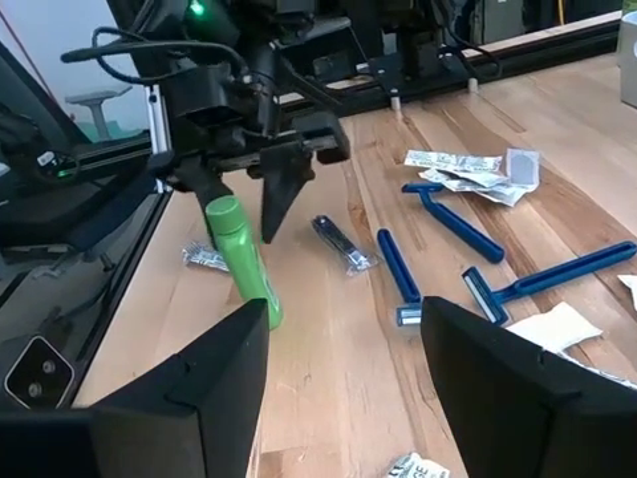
The small green bottle at (224, 210) lies ahead of the gripper tips, along the gripper axis, by 15 centimetres.
The left/right displacement of the small green bottle at (224, 210) relative to the tool tip is 6 centimetres to the left.
